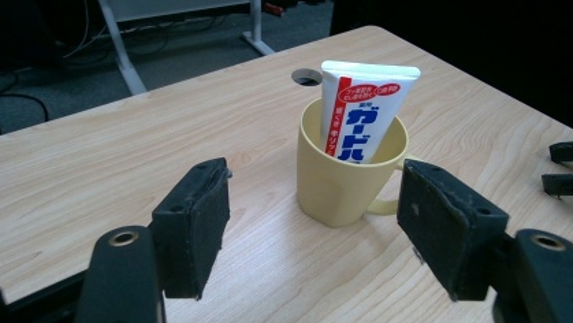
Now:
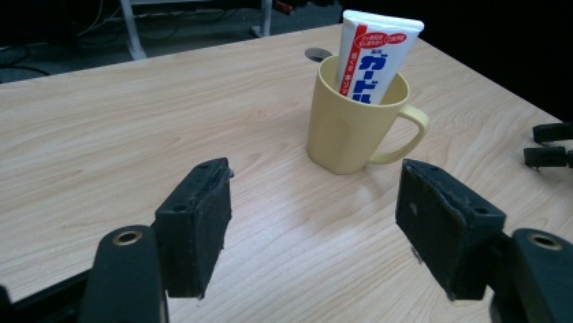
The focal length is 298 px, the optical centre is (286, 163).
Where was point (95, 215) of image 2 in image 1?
hidden
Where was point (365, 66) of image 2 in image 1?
[354, 120]
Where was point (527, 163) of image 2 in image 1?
[546, 190]
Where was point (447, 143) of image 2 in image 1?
[455, 173]
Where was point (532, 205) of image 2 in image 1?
hidden
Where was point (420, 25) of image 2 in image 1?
[416, 72]
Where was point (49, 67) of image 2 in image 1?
[39, 92]
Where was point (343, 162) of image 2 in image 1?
[338, 217]
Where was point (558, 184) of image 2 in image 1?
out of view
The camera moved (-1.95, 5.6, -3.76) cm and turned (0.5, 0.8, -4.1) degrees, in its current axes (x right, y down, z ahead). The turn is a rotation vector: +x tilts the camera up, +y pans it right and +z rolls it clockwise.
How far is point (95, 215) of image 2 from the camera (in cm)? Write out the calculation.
Same point in image 1: hidden, so can't triangulate
Depth by eye ≈ 25.8 cm
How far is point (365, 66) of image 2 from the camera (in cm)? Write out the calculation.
Same point in image 1: (354, 120)
Lens distortion: small
Without the rotation = (354, 120) rotated by (-0.5, -0.8, 4.1) degrees = (352, 128)
Shift in y = 128 - 66 = 62 px
Pixels from centre = 128 - 163 = -35 px
Depth = (focal length × move down - pixels from centre × move ahead) / shift = (298 × 5.6 - (-35) × (-3.76)) / 62 = (1668.8 - 131.6) / 62 = 1537.2 / 62 = 24.8 cm
